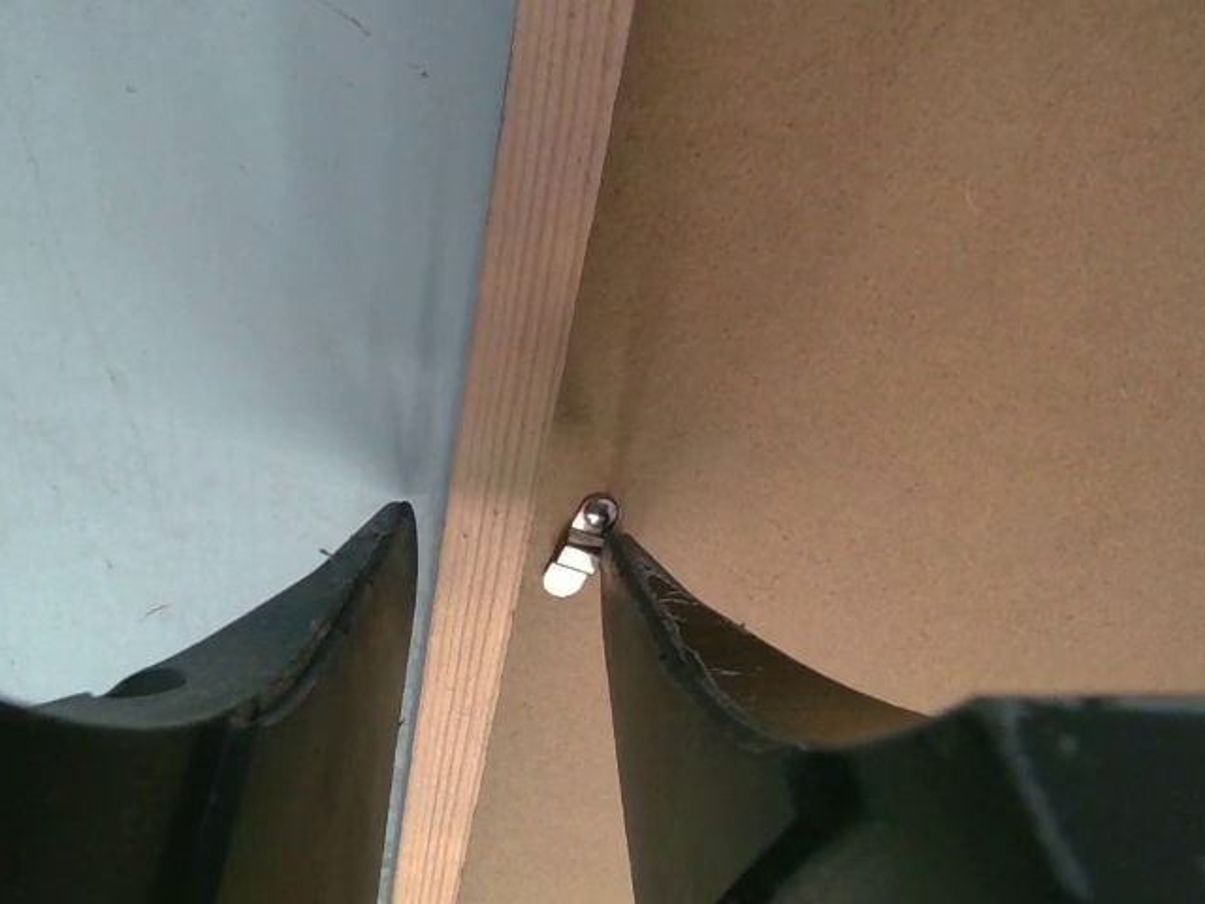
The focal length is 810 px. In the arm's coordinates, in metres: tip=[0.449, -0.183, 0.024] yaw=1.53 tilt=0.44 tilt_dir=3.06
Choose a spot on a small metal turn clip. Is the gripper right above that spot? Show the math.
Small metal turn clip: pixel (578, 558)
Going straight down, the gripper lands at: (503, 551)
Gap right in the image ≈ 0.014 m
Gap up in the image ≈ -0.004 m
Image right, in the arm's axes = (cos(yaw), sin(yaw)) = (cos(1.53), sin(1.53)) = (0.041, 0.999)
Image up, in the arm's axes = (-sin(yaw), cos(yaw)) = (-0.999, 0.041)
Move = gap right × image right + gap up × image up = 0.014 × (0.041, 0.999) + (-0.004) × (-0.999, 0.041) = (0.005, 0.014) m
Target = tip + move = (0.449, -0.183) + (0.005, 0.014) = (0.454, -0.169) m
Distance to move = √(0.005² + 0.014²) = 0.015 m
Lined up (within 0.02 m)? 0.015 < 0.02, so yes
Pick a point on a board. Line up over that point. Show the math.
Board: pixel (936, 321)
Going straight down, the gripper lands at: (503, 551)
Gap right in the image ≈ 0.073 m
Gap up in the image ≈ 0.042 m
Image right, in the arm's axes = (cos(yaw), sin(yaw)) = (cos(1.53), sin(1.53)) = (0.041, 0.999)
Image up, in the arm's axes = (-sin(yaw), cos(yaw)) = (-0.999, 0.041)
Move = gap right × image right + gap up × image up = 0.073 × (0.041, 0.999) + 0.042 × (-0.999, 0.041) = (-0.039, 0.075) m
Target = tip + move = (0.449, -0.183) + (-0.039, 0.075) = (0.410, -0.108) m
Distance to move = √((-0.039)² + 0.075²) = 0.085 m
Lined up before the move (within 0.02 m)? 0.085 ≥ 0.02, so no
